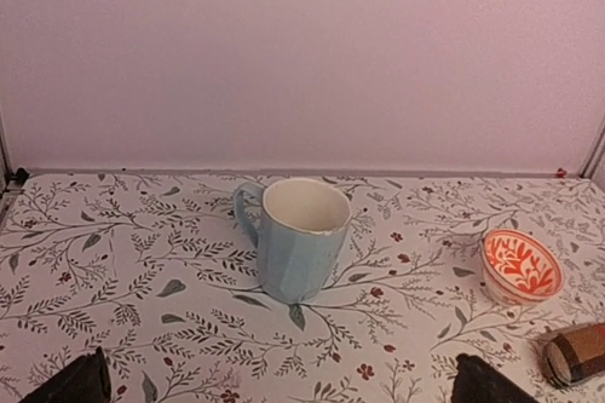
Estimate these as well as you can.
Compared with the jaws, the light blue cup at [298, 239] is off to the right.
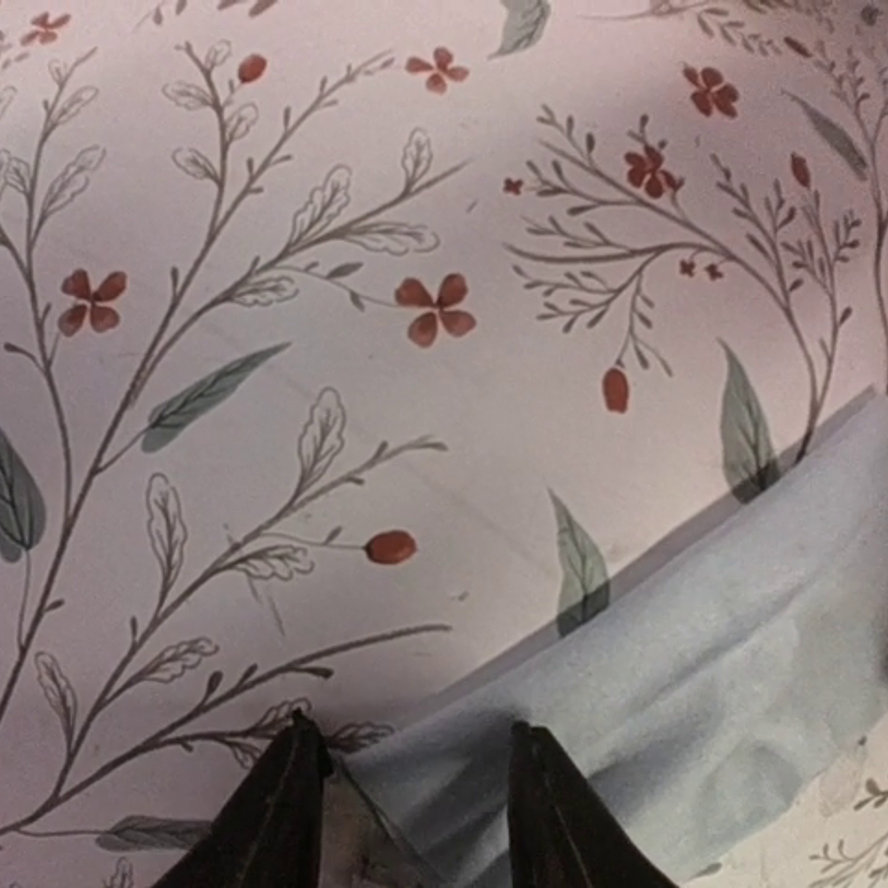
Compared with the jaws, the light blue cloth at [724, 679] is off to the right.
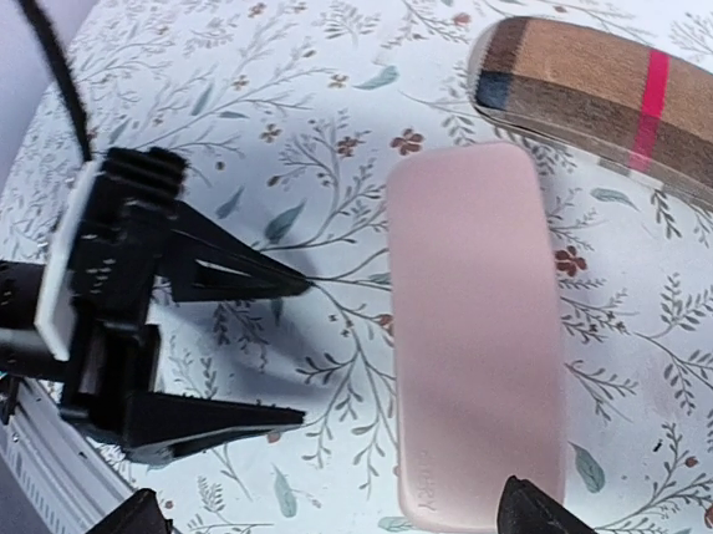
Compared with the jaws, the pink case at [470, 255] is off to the right.
